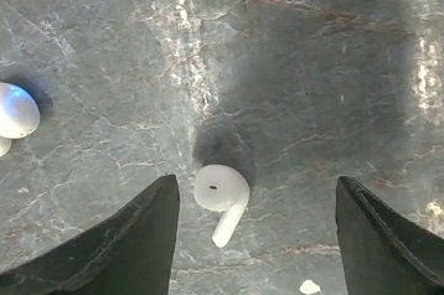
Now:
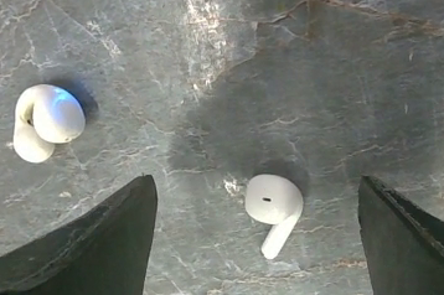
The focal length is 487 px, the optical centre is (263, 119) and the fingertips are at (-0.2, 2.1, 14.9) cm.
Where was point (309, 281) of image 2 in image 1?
[260, 269]
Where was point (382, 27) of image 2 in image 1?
[316, 22]
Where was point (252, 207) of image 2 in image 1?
[201, 197]
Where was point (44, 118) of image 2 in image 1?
out of view
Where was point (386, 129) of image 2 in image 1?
[324, 119]
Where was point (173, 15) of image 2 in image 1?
[121, 14]
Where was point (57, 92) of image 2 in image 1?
[12, 89]
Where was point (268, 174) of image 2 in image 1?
[216, 164]
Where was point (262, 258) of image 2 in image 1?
[214, 247]
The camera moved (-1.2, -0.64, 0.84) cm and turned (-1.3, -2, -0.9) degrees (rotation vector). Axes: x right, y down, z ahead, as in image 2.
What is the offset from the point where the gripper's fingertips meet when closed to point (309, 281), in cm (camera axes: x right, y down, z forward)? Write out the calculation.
Match in image 1: (260, 269)
Lens distortion: small
Corrected for the turn = (260, 269) rotated by (1.3, 2, 0.9) degrees = (275, 257)
Disparity in x = 275 - 309 = -34 px
Pixels from centre = 275 - 263 = 12 px
Depth = (focal length × move right - pixels from centre × move ahead) / disparity = (487 × (-1.2) - 12 × 0.84) / (-34) = (-584.4 - 10.08) / (-34) = -594.48 / (-34) = 17.5 cm
Right of the camera = (x - centre x) × depth / focal length = (309 - 263) × 17.5 / 487 = 1.7 cm
Down from the camera = (y - centre y) × depth / focal length = (281 - 119) × 17.5 / 487 = 5.8 cm
Offset = (right, down, depth) - fingertips = (1.7, 5.8, 17.5) - (-0.2, 2.1, 14.9) = (1.9, 3.7, 2.6) cm
Between the fingers? no
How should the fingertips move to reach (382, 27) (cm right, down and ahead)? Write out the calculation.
Match in image 1: (316, 22)
Lens distortion: small
Corrected for the turn = (316, 22) rotated by (1.3, 2, 0.9) degrees = (335, 11)
Disparity in x = 335 - 382 = -47 px
Pixels from centre = 335 - 263 = 72 px
Depth = (focal length × move right - pixels from centre × move ahead) / disparity = (487 × (-1.2) - 72 × 0.84) / (-47) = (-584.4 - 60.48) / (-47) = -644.88 / (-47) = 13.7 cm
Right of the camera = (x - centre x) × depth / focal length = (382 - 263) × 13.7 / 487 = 3.3 cm
Down from the camera = (y - centre y) × depth / focal length = (27 - 119) × 13.7 / 487 = -2.6 cm
Offset = (right, down, depth) - fingertips = (3.3, -2.6, 13.7) - (-0.2, 2.1, 14.9) = (3.5, -4.7, -1.2) cm
Between the fingers? no
